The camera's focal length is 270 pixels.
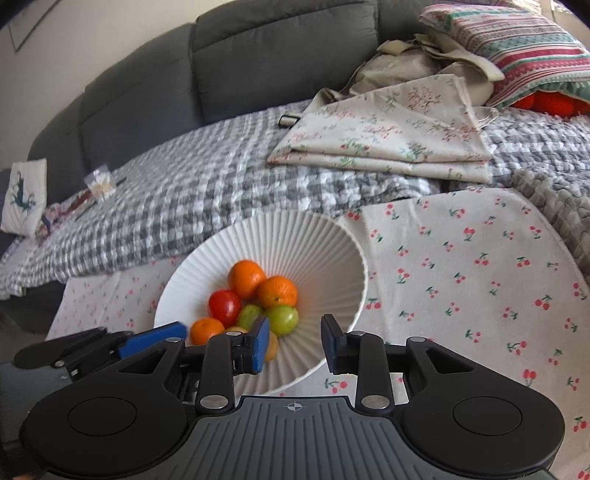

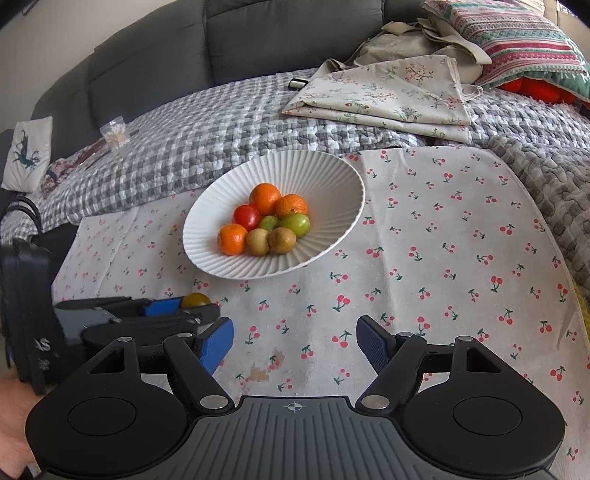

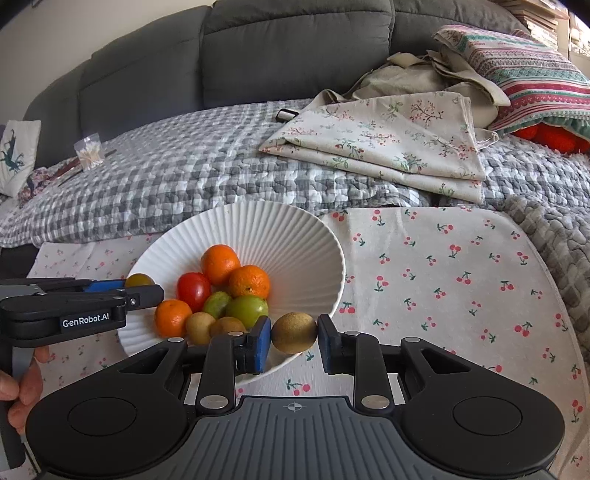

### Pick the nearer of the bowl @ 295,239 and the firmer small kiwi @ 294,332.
the firmer small kiwi

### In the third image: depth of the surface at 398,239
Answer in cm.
27.8 centimetres

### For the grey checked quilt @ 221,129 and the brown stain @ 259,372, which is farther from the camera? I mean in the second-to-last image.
the grey checked quilt

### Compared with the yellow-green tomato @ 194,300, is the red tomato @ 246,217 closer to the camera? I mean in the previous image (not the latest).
no

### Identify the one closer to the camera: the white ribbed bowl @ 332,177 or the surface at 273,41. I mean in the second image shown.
the white ribbed bowl @ 332,177

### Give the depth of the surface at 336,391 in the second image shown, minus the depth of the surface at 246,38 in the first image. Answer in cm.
-42.1 centimetres

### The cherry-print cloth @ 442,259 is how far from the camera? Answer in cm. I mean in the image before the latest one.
24.9 centimetres

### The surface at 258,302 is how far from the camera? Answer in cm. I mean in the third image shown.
21.4 centimetres

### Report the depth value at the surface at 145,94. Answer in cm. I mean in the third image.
71.1 centimetres

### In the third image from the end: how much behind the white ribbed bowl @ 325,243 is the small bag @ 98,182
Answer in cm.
26.6 centimetres

